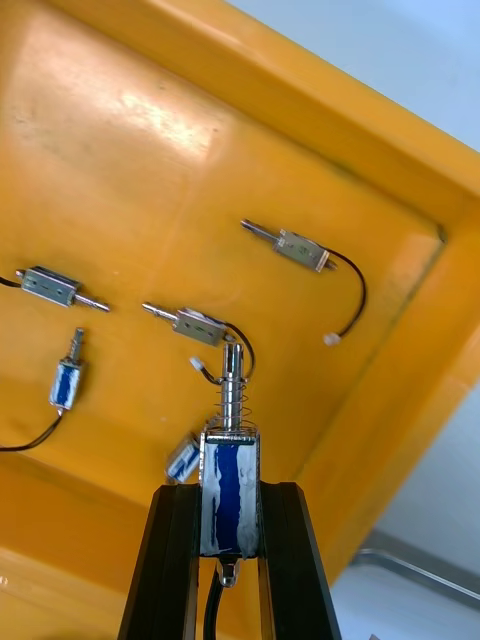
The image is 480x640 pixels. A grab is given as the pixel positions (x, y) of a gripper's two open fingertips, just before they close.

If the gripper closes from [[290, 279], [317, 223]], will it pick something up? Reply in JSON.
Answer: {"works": true}

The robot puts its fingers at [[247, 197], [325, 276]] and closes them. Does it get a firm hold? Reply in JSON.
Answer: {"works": true}

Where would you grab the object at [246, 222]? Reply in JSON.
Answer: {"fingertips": [[269, 267], [296, 213]]}

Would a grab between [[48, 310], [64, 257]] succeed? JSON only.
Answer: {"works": true}

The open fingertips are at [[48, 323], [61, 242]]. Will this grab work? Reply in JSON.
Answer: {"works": true}

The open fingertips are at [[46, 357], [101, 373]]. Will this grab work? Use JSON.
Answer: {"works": true}

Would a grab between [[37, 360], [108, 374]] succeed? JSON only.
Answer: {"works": true}

